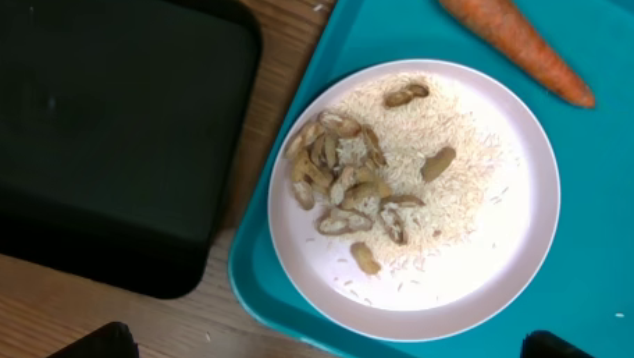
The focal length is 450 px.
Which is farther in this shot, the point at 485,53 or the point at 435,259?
the point at 435,259

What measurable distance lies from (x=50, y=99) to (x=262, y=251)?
171mm

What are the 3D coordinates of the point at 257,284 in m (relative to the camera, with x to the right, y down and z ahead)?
(-0.042, 0.075, 0.321)

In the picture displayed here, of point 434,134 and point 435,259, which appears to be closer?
point 434,134

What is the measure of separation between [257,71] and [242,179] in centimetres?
7.2

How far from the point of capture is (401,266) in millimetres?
310

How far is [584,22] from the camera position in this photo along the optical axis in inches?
11.07

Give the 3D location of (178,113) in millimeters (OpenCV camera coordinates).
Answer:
(-90, -43, 298)

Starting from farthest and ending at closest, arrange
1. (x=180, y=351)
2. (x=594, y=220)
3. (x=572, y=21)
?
(x=180, y=351)
(x=594, y=220)
(x=572, y=21)

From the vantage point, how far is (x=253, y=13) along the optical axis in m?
0.288

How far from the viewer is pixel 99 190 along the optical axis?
31.0 cm

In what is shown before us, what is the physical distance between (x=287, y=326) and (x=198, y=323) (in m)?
0.069

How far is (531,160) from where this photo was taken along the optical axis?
0.943 feet

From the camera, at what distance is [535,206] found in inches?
11.52

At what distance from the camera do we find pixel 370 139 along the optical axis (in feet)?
0.939

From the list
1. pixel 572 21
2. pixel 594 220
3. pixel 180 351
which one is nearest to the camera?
pixel 572 21

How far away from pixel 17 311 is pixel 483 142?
0.351 metres

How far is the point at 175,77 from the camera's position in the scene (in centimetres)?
29.4

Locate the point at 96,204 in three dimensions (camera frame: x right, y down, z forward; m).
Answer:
(-0.151, 0.017, 0.312)

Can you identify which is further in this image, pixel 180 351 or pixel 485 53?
pixel 180 351

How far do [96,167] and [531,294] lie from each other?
1.037 feet

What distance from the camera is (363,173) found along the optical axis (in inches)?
11.19

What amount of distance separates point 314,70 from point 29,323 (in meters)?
0.279
